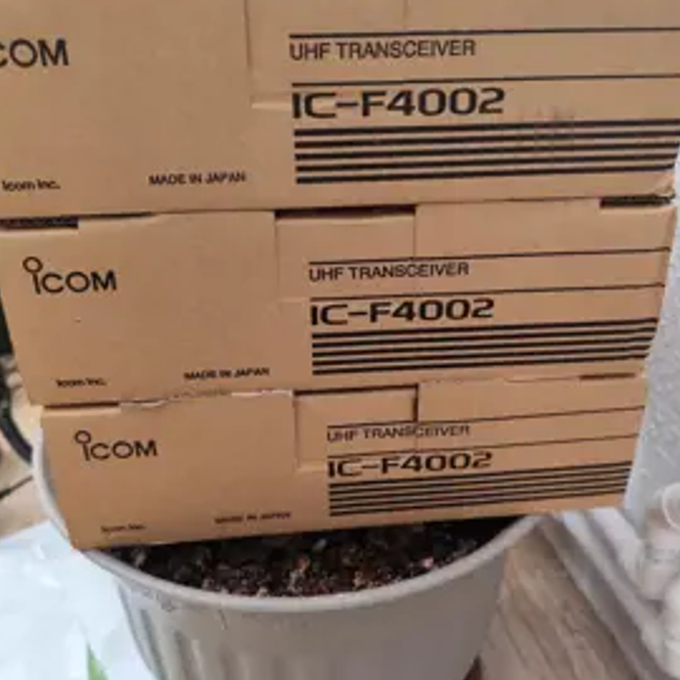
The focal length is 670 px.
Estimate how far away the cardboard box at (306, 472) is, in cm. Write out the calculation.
Endpoints: (52, 480), (639, 435)
Actual span ≈ 32.0 cm
Span in the image = √((639 - 52)² + (480 - 435)²) = 589 px
Distance from the camera = focal length · actual span / span in the image = 670 · 32.0 / 589 = 36.4 cm
